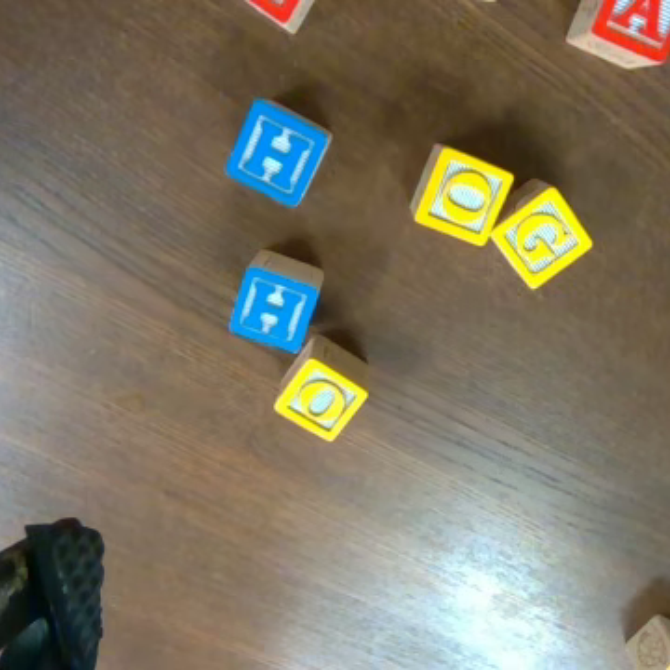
Depth to the blue block at (276, 298), please. I need it in cm. Roughly is fine. 24 cm
Judging by the image, how wide do you think the blue block at (276, 298) is, in cm? Roughly is fine. 3 cm
